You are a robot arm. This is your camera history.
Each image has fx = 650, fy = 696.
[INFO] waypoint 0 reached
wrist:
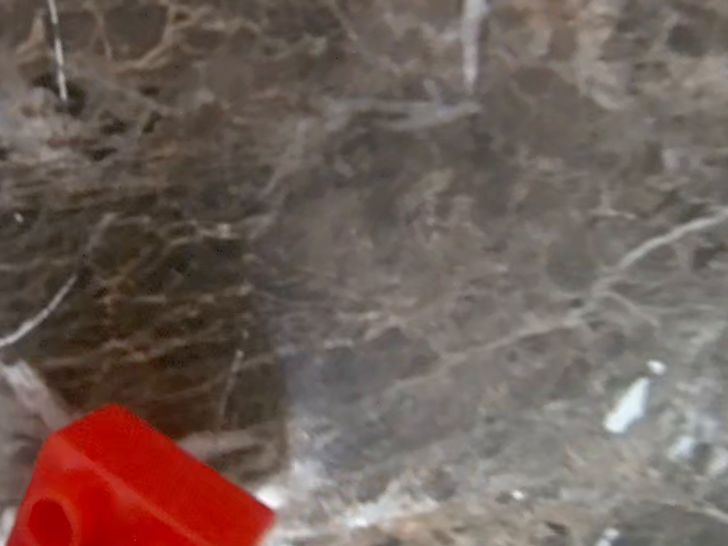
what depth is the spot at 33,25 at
8.3 cm
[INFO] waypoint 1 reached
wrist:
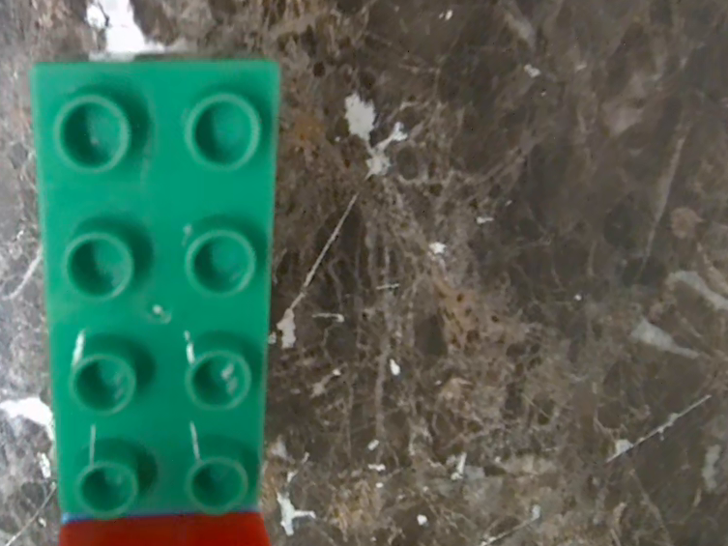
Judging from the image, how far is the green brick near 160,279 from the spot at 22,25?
8.9 cm
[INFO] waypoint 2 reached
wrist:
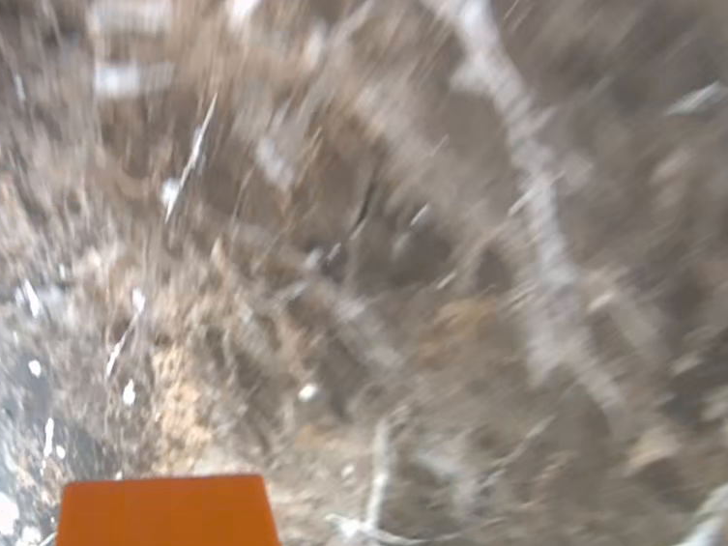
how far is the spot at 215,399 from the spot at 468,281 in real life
8.9 cm
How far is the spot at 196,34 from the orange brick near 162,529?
13.8 cm
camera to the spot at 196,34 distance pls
18.3 cm
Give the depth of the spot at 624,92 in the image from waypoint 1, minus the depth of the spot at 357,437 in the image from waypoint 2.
-2.9 cm
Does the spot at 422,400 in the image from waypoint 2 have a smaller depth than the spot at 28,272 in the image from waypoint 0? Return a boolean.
False
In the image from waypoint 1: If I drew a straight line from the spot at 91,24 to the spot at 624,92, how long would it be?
13.6 cm
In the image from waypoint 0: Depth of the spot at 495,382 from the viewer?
13.2 cm
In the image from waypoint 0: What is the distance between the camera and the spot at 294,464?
12.0 cm
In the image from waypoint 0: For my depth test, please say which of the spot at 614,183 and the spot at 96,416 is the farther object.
The spot at 614,183
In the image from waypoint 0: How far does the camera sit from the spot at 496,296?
12.7 cm
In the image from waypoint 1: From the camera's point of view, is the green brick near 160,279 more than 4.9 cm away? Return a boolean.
True
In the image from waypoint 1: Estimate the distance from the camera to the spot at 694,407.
23.6 cm
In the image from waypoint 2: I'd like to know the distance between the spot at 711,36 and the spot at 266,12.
14.7 cm
